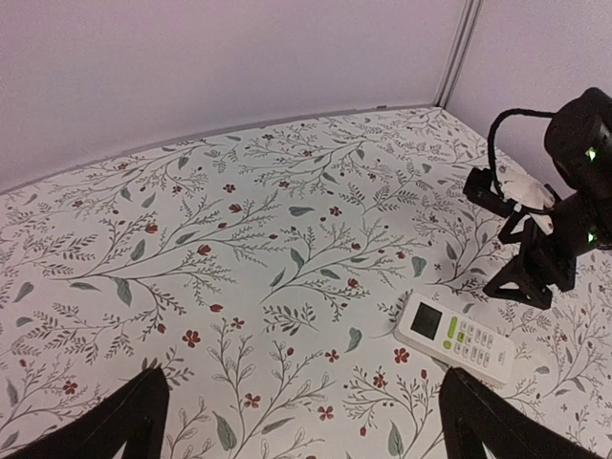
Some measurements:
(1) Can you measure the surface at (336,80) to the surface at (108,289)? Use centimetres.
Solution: 53.5
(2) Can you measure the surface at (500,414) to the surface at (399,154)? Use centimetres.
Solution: 52.3
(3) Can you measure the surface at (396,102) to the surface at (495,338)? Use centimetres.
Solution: 60.0
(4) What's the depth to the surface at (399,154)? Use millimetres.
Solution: 543
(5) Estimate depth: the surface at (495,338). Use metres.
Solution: 0.290
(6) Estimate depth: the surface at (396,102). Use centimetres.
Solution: 72.5
